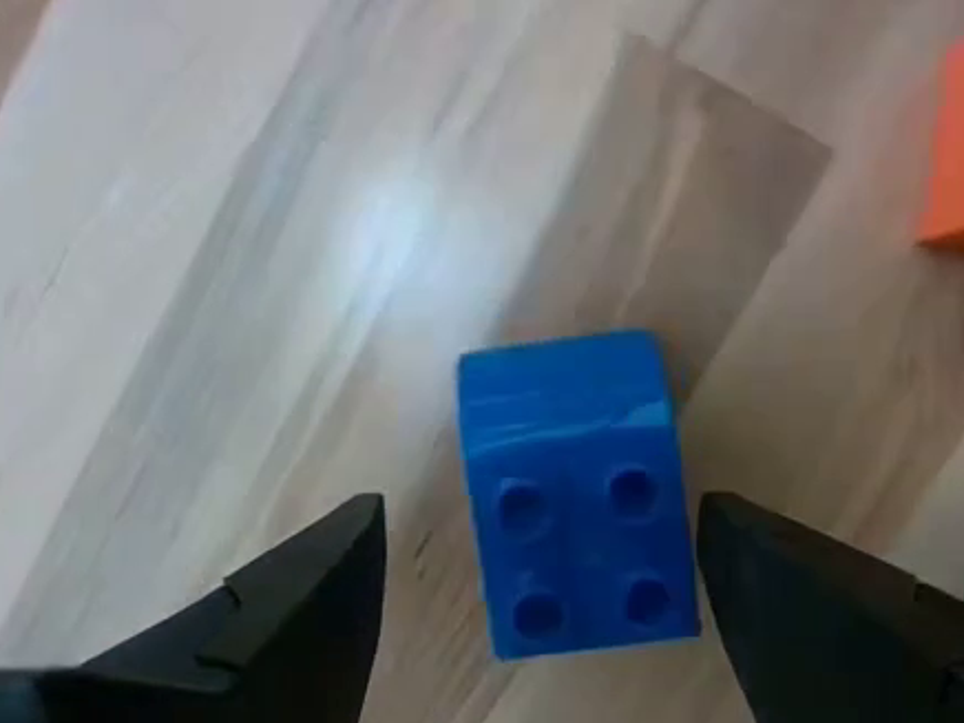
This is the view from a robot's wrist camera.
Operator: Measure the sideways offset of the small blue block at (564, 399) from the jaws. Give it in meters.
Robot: right 0.003
